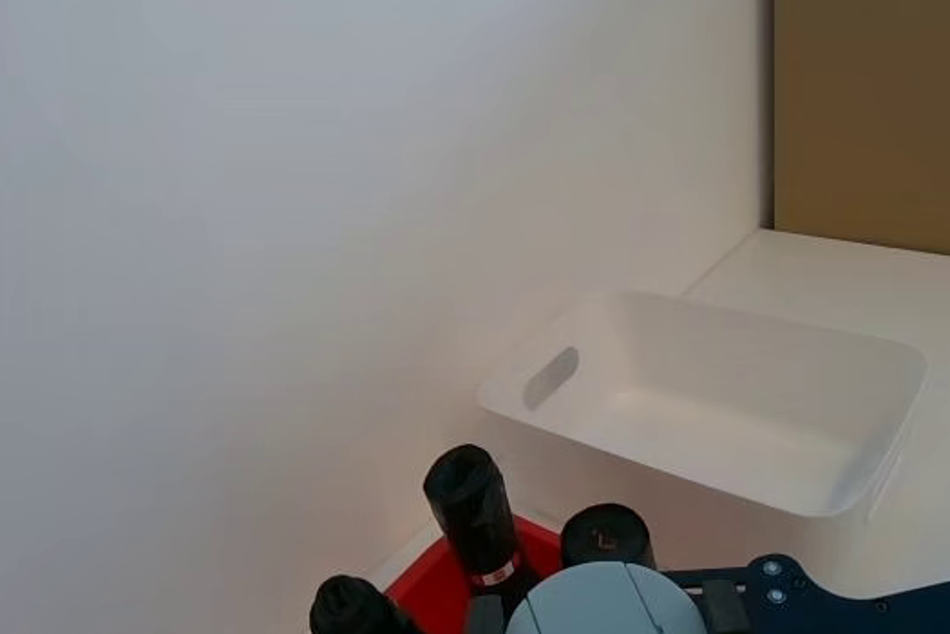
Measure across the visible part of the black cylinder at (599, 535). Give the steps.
Physical span ≈ 4.4 cm
Opposite edges: (561, 534), (648, 537)
Span in the image = √((648 - 561)² + (537 - 534)²) = 87 px
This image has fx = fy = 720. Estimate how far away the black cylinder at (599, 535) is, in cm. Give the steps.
Distance from the camera = focal length · physical span / span in the image = 720 · 4.4 / 87 = 36.4 cm
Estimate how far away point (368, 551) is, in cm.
57.7
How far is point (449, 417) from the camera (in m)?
0.61
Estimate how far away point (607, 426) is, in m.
0.68
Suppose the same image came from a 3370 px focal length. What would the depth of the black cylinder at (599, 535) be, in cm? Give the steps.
Distance from the camera = focal length · physical span / span in the image = 3370 · 4.4 / 87 = 170.4 cm
